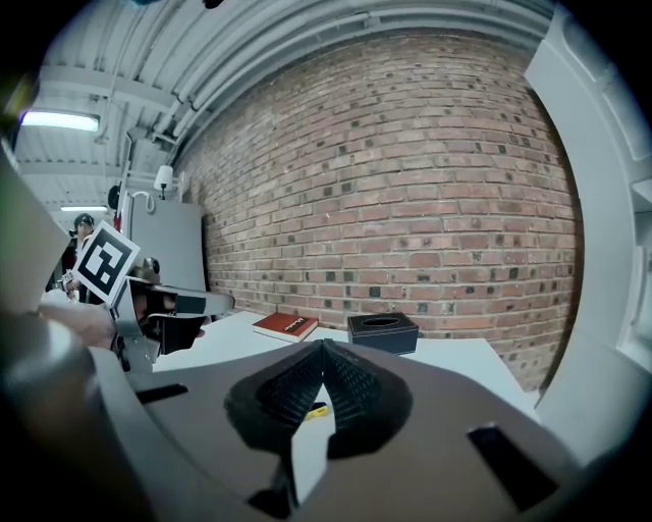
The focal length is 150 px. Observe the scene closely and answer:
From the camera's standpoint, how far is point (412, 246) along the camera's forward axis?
1.601 ft

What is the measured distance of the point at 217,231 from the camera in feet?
3.071

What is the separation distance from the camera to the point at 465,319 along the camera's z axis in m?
0.419

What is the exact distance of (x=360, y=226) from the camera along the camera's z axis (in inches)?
21.88

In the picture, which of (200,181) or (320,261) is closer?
(320,261)

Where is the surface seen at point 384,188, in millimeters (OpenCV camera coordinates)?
(212, -270, 509)

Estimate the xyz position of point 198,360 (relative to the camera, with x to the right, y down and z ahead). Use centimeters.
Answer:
(-42.8, 32.8, 37.2)

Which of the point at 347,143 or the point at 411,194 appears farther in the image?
the point at 347,143

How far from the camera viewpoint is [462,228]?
1.355ft

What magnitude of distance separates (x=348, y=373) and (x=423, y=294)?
1.720 ft

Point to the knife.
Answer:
(317,411)

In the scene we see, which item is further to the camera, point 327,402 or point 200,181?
point 200,181

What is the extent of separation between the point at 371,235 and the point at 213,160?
138.5 centimetres

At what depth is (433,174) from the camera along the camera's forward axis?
433 millimetres

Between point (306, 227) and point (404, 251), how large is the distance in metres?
0.404

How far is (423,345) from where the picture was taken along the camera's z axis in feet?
1.406

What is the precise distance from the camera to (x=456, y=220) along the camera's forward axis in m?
0.418

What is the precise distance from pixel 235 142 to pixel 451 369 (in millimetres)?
1594
